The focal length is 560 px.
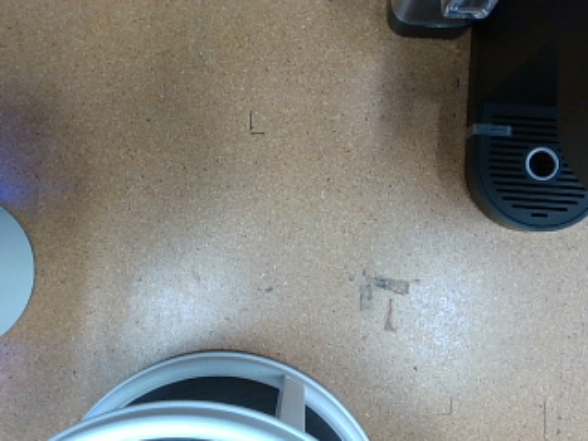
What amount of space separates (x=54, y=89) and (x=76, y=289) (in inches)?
7.32

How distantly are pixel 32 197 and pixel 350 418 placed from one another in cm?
34.7

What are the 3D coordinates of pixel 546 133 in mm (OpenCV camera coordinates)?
(211, -75, 491)

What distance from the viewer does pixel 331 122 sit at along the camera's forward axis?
52.1cm

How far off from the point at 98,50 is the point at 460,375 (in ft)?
1.461

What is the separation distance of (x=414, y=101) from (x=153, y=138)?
9.59 inches

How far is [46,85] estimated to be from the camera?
0.525 metres

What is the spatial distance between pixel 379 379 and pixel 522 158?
0.232 m

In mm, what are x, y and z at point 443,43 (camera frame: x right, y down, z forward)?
(130, -163, 523)

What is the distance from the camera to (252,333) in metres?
0.513

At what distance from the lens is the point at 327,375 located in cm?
51.0

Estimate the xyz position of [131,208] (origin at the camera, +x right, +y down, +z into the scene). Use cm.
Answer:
(-15.8, -1.1, 51.9)

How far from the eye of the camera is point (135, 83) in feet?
1.719

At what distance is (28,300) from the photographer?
516 millimetres

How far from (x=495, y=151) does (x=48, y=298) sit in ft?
1.378

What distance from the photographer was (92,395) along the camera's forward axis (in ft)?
1.679

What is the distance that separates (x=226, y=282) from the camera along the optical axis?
515 millimetres

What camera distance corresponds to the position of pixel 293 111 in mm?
522
